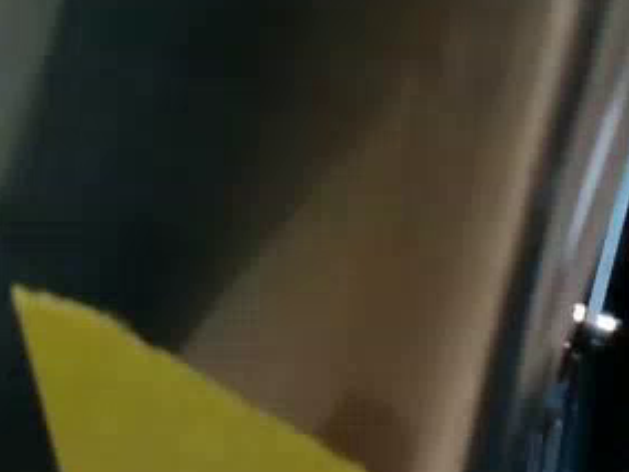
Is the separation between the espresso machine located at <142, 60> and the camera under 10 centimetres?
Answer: Yes.
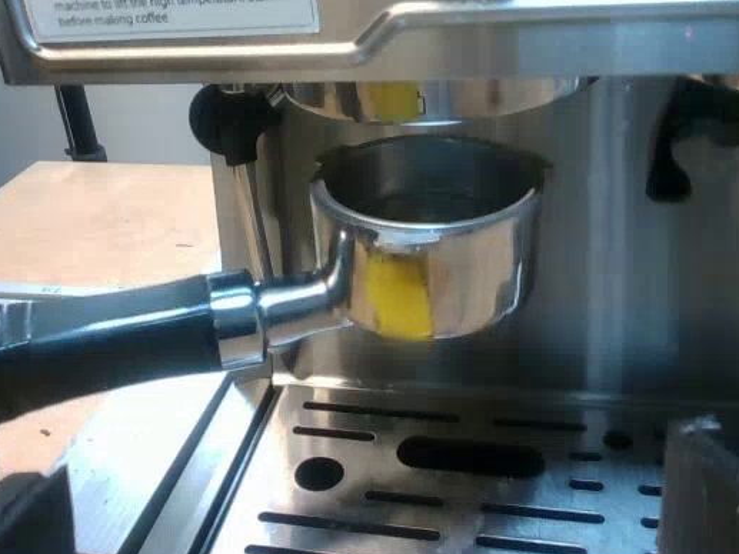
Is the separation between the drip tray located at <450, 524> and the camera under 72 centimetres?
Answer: Yes.
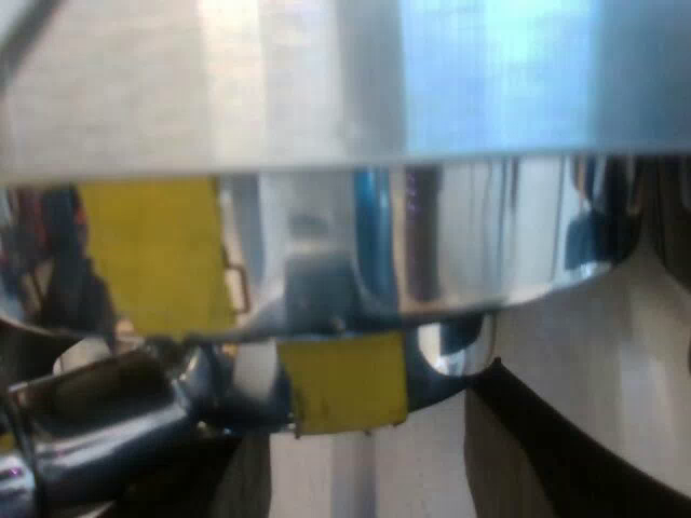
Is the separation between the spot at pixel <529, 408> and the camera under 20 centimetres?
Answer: Yes.
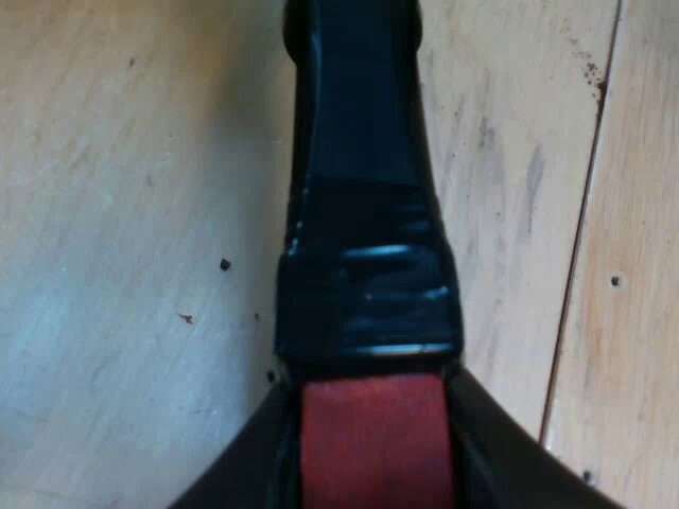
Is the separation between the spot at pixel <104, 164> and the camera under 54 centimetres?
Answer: Yes.
